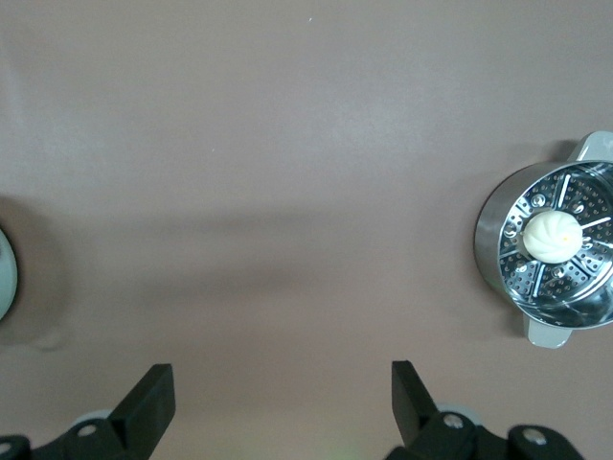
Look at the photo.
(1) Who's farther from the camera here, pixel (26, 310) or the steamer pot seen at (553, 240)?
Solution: Pixel (26, 310), I'd say.
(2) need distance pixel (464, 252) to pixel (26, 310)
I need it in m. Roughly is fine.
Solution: Looks like 0.73m.
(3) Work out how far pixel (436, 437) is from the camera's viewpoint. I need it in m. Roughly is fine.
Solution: Around 0.10m.
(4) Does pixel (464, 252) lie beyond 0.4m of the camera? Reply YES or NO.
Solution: YES.
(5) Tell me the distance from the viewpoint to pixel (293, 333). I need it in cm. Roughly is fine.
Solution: Around 61cm.
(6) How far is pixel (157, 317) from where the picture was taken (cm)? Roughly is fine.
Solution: It's about 61cm away.
